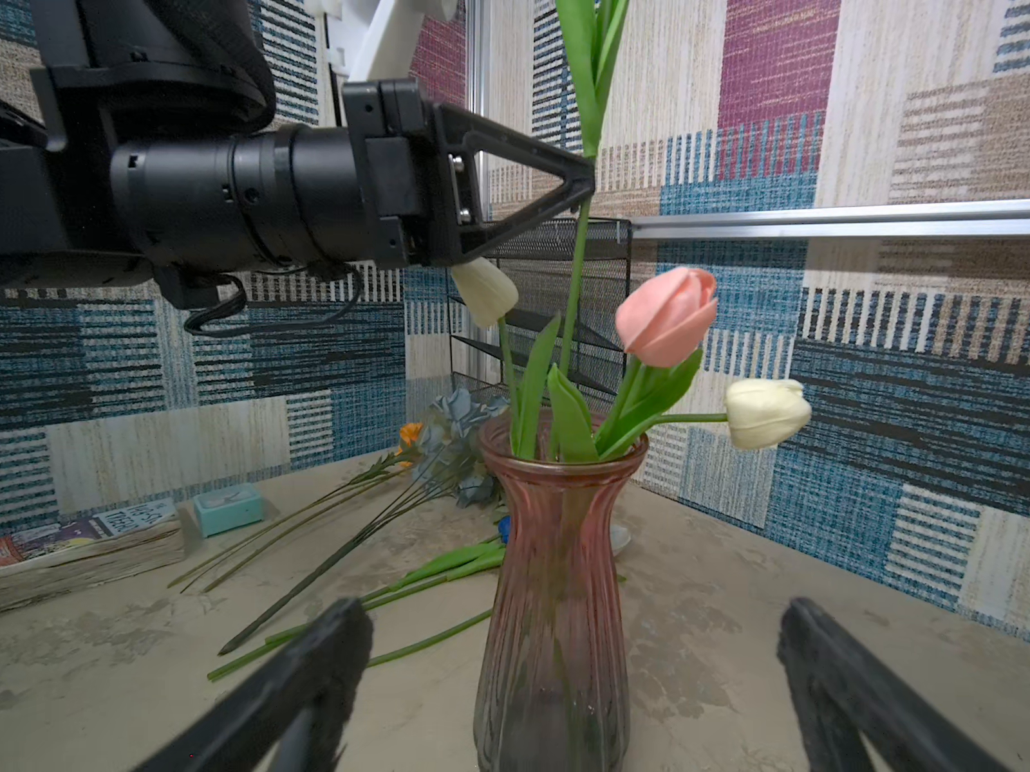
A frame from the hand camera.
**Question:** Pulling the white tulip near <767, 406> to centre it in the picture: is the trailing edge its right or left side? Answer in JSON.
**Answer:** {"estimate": "right"}

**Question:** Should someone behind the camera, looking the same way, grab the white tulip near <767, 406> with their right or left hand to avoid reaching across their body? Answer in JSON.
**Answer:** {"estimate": "right"}

